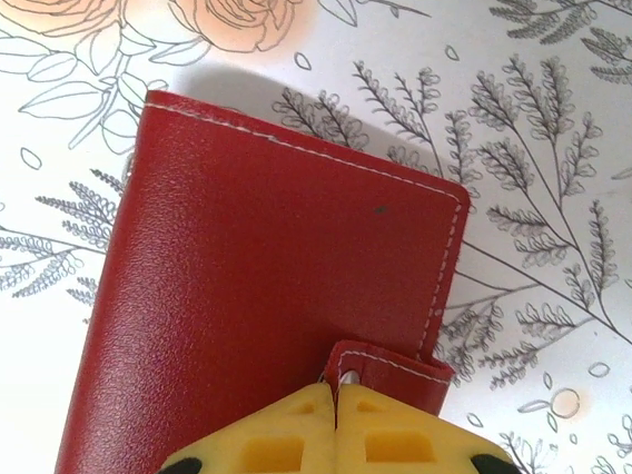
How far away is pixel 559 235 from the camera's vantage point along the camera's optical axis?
0.382 feet

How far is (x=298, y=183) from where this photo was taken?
95 mm

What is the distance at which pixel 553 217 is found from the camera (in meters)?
0.116

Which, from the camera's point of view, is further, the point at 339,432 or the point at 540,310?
the point at 540,310

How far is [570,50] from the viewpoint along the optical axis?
4.39 inches

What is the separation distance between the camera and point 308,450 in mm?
65

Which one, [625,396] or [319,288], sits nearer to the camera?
[319,288]

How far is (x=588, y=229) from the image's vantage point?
0.117m

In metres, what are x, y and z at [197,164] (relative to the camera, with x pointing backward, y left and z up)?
(-0.093, 0.025, 0.015)

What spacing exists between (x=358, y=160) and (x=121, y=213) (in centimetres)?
5.3

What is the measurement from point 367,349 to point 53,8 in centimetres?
10.2

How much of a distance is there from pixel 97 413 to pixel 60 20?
0.087 m

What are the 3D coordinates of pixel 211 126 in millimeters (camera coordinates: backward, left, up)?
(-93, 22, 23)

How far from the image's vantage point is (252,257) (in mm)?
95

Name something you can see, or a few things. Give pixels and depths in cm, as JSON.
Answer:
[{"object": "red card holder", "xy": [259, 286], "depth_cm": 9.6}]

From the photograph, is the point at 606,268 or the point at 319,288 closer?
the point at 319,288

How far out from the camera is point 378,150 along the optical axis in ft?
0.355
